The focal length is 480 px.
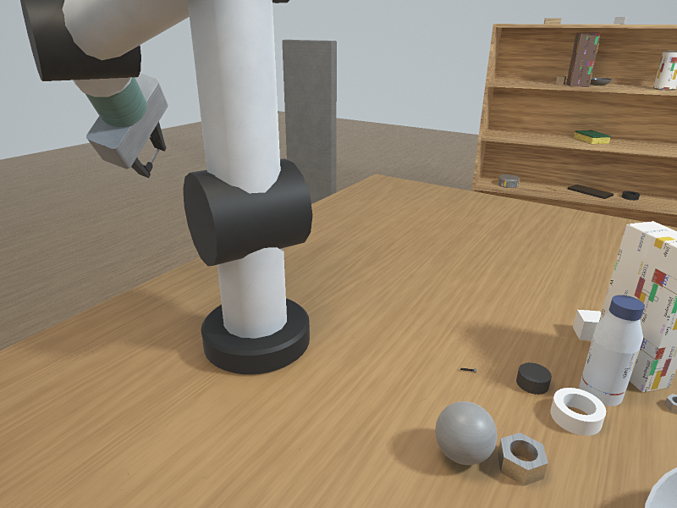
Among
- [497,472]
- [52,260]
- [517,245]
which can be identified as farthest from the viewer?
[52,260]

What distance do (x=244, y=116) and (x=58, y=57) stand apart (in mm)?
268

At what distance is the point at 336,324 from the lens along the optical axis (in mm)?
669

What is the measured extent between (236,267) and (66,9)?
1.149 feet

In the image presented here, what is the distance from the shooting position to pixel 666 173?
1.83 m

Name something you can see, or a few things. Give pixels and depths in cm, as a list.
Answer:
- cap (533, 378): 54.2 cm
- box (657, 289): 51.4 cm
- ball (465, 433): 42.9 cm

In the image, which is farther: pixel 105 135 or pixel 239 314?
pixel 105 135

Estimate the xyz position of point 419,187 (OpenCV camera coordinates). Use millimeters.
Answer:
(210, -173, 1246)

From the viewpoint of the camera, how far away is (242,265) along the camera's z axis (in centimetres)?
53.7

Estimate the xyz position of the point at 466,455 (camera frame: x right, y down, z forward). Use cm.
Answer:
(11.5, 18.1, 42.9)

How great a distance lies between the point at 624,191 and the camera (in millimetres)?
1836

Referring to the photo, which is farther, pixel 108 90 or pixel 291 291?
pixel 291 291

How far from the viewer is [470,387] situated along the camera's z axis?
55.4 cm

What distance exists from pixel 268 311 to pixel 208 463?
178 millimetres

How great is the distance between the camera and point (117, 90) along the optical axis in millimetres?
656

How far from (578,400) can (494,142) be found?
66.41 inches

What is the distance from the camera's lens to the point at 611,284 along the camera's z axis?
22.68 inches

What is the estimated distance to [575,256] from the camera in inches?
34.48
